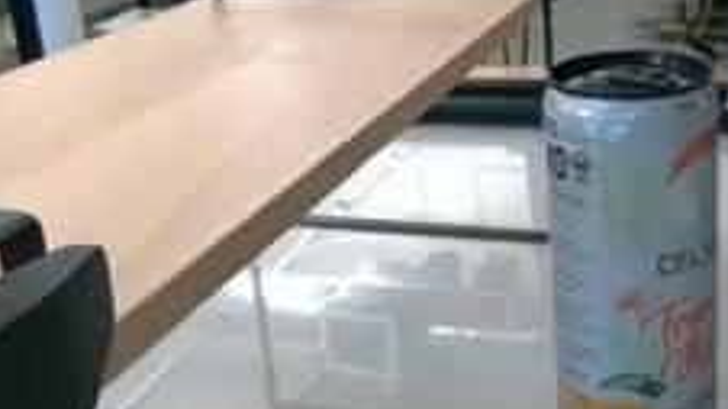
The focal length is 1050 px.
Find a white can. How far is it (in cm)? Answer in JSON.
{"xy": [629, 101], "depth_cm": 32.5}
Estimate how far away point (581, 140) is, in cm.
33.3
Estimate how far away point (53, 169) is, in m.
0.33
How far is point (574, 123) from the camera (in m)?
0.33
